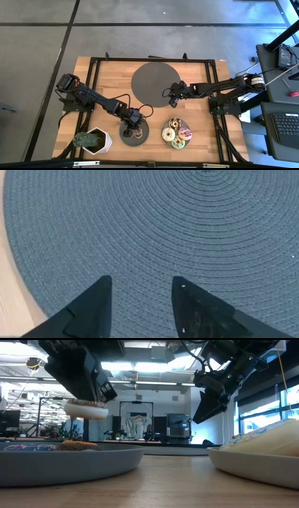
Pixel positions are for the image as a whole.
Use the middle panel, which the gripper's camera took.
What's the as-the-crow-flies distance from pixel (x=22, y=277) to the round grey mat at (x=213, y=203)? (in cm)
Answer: 16.9 cm
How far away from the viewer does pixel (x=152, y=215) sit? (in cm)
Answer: 21.2 cm
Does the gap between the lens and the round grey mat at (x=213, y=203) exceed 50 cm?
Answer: No
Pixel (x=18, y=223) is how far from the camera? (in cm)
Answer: 20.6 cm
